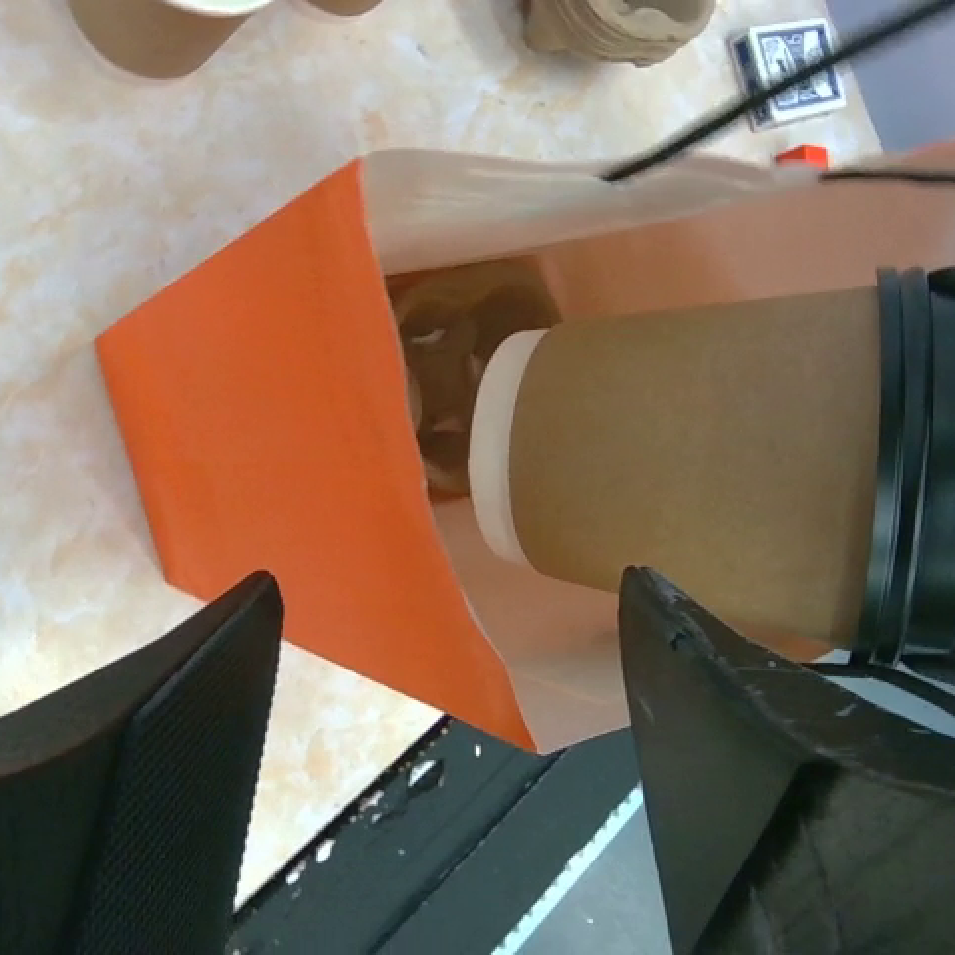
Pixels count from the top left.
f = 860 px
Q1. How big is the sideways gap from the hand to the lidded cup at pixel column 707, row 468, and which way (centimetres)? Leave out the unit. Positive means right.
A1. 5.2

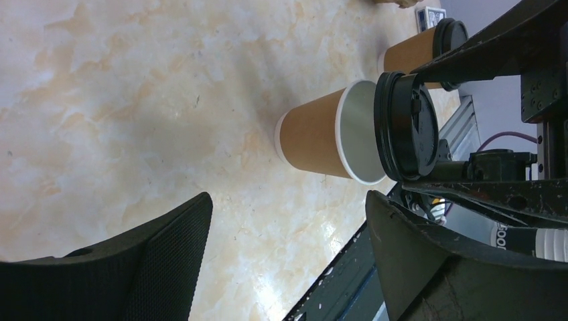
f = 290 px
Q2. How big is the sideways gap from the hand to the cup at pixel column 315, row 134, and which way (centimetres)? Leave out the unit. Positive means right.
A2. 2.1

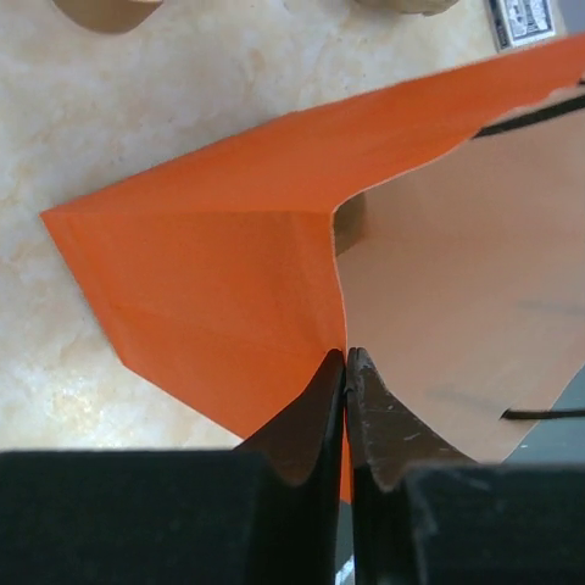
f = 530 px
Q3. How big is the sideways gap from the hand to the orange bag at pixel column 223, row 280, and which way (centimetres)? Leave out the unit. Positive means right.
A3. -4.2

